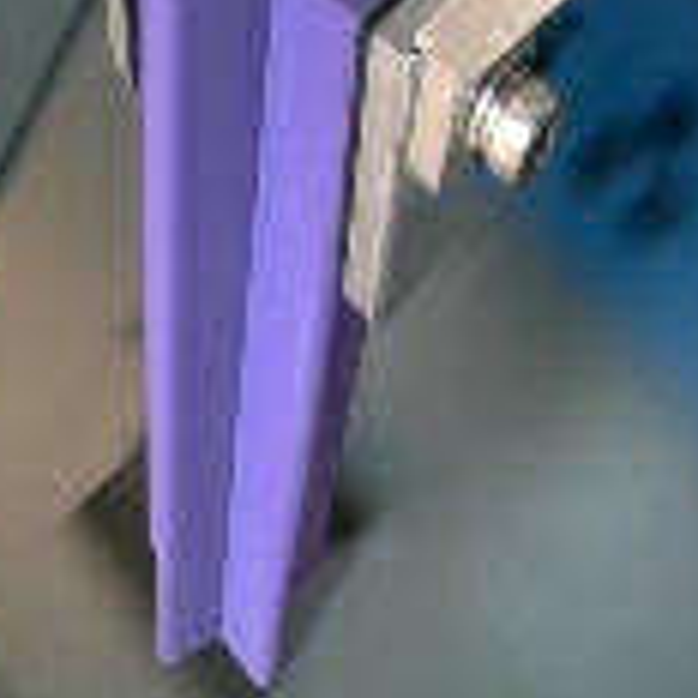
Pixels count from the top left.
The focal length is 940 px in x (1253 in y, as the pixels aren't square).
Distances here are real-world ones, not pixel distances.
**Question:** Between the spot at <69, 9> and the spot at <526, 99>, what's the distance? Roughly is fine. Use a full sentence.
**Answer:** The distance of the spot at <69, 9> from the spot at <526, 99> is about 47 centimetres.

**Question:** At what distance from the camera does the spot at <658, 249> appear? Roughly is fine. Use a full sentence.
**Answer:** The camera sees the spot at <658, 249> at a depth of 38 centimetres.

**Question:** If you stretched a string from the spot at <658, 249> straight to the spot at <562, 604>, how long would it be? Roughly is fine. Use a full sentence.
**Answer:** The segment joining the spot at <658, 249> and the spot at <562, 604> has a length of 13 centimetres.

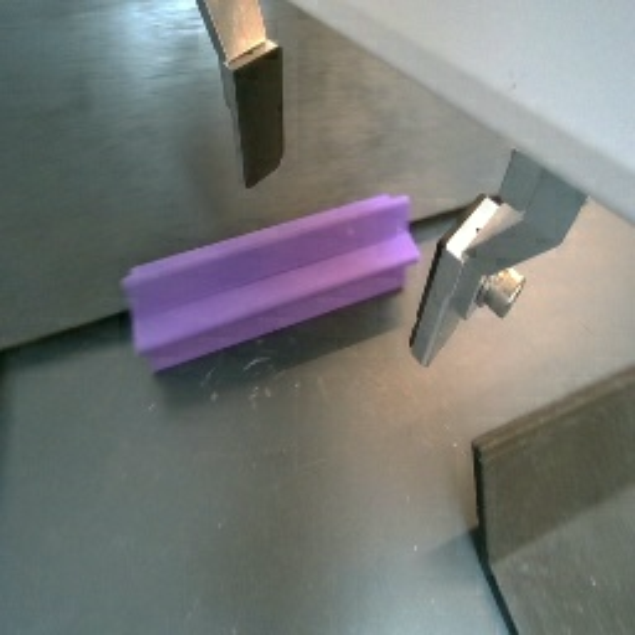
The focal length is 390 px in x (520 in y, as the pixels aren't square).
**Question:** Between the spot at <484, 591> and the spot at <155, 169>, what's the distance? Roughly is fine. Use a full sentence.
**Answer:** The distance of the spot at <484, 591> from the spot at <155, 169> is about 22 centimetres.

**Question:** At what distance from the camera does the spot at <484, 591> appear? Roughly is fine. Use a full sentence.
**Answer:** The camera sees the spot at <484, 591> at a depth of 16 centimetres.

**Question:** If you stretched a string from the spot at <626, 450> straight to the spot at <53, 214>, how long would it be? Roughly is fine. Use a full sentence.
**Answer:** The segment joining the spot at <626, 450> and the spot at <53, 214> has a length of 29 centimetres.

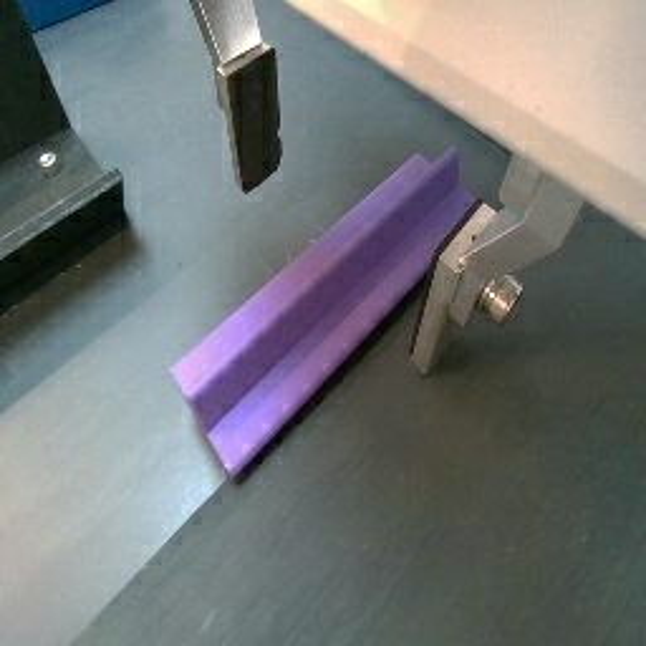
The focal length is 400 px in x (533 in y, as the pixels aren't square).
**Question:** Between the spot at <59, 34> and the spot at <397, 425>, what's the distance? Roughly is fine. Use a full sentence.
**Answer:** The distance of the spot at <59, 34> from the spot at <397, 425> is about 36 centimetres.

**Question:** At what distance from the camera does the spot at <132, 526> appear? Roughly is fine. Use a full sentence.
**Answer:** The camera sees the spot at <132, 526> at a depth of 16 centimetres.

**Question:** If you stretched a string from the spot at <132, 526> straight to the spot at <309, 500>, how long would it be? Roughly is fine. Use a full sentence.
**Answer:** The segment joining the spot at <132, 526> and the spot at <309, 500> has a length of 7 centimetres.

